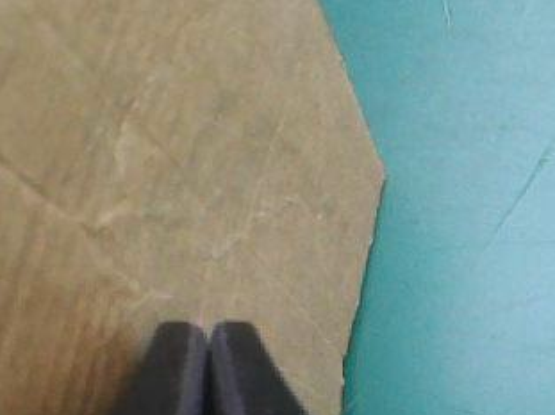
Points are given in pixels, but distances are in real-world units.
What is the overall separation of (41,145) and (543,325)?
0.167 metres

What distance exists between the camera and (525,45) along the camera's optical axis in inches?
9.78

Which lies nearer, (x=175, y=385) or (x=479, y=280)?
(x=175, y=385)

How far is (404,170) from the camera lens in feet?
0.818

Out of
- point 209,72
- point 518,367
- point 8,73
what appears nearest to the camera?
point 8,73

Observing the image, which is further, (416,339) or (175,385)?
(416,339)

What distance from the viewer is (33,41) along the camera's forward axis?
0.091 metres

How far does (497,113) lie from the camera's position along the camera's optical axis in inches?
9.69

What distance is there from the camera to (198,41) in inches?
4.94

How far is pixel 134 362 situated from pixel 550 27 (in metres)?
0.172

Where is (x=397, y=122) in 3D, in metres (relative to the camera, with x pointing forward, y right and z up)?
(0.254, 0.034, 0.024)

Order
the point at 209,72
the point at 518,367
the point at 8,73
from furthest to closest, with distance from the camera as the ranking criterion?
the point at 518,367 > the point at 209,72 > the point at 8,73

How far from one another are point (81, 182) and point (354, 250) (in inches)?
5.15

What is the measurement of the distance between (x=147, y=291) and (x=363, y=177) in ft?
0.357

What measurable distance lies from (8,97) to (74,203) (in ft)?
0.060

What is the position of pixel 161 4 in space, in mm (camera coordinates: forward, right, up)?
(113, -15, 27)

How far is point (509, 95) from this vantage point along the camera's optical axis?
0.808 ft

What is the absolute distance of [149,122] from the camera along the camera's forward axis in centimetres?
11.6

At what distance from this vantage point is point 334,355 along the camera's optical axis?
0.733 feet

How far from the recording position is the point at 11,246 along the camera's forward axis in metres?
0.094

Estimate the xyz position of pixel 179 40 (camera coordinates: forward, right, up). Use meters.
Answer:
(0.120, -0.013, 0.023)

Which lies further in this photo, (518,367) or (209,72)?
(518,367)

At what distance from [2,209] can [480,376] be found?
16.6cm
